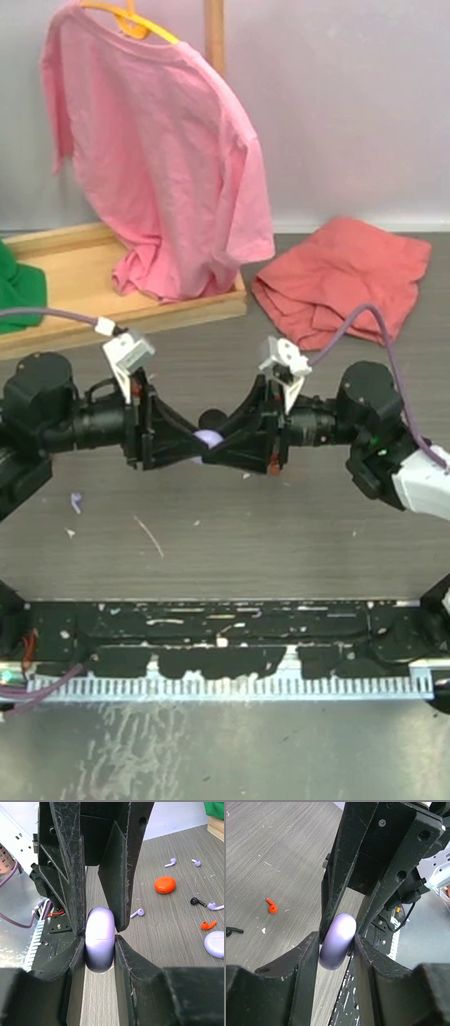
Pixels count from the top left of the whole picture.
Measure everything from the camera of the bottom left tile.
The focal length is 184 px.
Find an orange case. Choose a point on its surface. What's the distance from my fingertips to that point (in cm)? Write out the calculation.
Where the fingertips would meet: pixel (99, 938), depth ≈ 14.9 cm
Orange case: pixel (164, 884), depth ≈ 43.2 cm
Ahead = object depth - fingertip depth = 43.2 - 14.9 = 28.3 cm
Right of the fingertips ≈ 15.0 cm
Down from the fingertips ≈ -9.3 cm
Total distance = √(ahead² + right² + down²) = √(28.3² + 15.0² + (-9.3)²) = 33.4 cm
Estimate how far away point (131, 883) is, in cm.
13.5
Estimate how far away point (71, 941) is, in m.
0.435
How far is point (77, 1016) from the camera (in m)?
0.097
